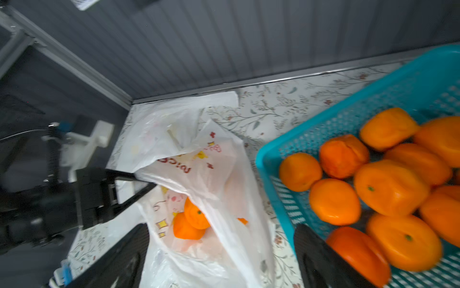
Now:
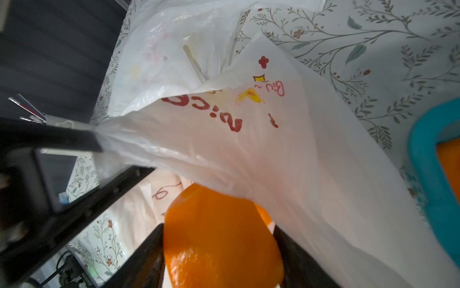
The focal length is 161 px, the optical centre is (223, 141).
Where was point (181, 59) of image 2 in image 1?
[166, 138]
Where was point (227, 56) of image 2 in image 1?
[194, 133]
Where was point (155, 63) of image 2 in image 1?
[149, 142]
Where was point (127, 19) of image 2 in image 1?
[129, 116]
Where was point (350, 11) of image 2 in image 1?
[250, 106]
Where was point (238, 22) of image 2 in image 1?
[199, 114]
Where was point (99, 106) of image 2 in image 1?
hidden
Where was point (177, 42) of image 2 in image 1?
[164, 128]
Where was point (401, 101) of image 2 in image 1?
hidden
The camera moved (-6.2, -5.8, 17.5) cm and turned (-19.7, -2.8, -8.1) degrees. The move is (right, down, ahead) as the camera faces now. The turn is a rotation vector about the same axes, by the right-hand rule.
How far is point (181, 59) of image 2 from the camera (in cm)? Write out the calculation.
In image 1: (166, 138)
Lens distortion: small, but non-square pixels can throw off triangulation
Estimated depth ≈ 35.6 cm
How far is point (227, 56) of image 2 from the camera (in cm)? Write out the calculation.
In image 1: (194, 133)
Lens distortion: small, but non-square pixels can throw off triangulation
Estimated depth ≈ 31.6 cm
